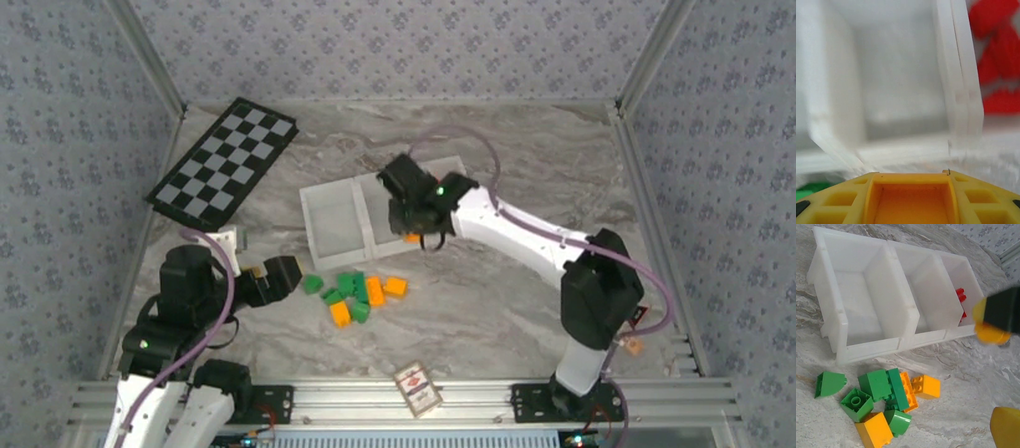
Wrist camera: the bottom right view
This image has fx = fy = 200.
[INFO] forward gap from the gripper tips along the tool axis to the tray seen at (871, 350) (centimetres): 18.8
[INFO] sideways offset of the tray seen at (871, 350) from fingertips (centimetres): left by 2.8
